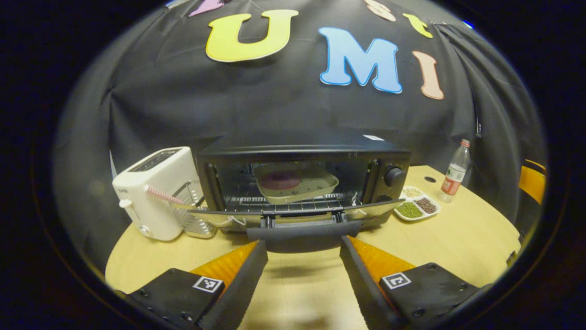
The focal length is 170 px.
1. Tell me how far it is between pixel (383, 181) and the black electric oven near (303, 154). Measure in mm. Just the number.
157
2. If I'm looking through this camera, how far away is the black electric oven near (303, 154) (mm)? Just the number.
229
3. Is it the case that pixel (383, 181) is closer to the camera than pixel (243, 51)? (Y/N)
Y
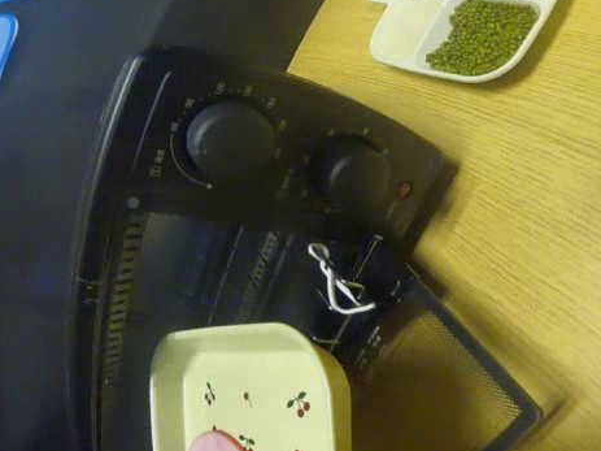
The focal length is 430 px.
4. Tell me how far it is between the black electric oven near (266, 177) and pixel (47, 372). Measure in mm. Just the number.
644
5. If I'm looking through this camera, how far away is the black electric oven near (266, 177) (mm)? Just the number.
186
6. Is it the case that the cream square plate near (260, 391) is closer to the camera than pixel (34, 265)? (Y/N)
Y
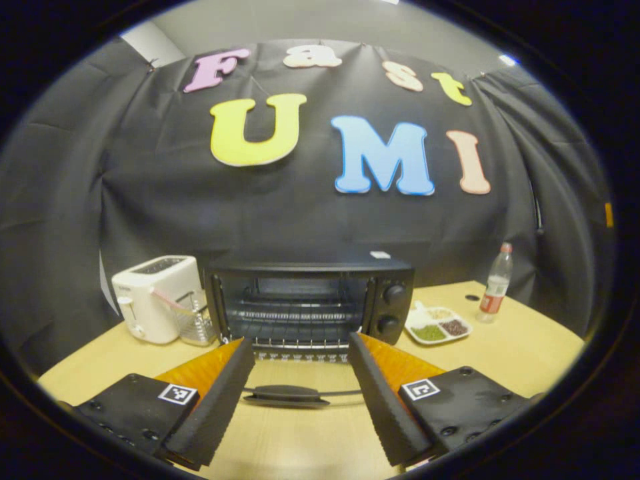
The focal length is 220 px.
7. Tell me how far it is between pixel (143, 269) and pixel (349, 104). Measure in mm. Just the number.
887
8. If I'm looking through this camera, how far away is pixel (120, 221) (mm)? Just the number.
562
